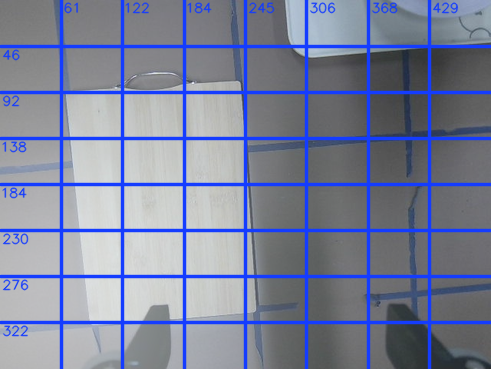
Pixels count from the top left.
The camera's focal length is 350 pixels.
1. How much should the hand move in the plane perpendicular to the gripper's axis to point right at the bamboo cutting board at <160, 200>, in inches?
Left: 5.4 inches, then up: 0.0 inches
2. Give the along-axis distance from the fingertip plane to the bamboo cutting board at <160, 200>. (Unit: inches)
Around 13.7 inches
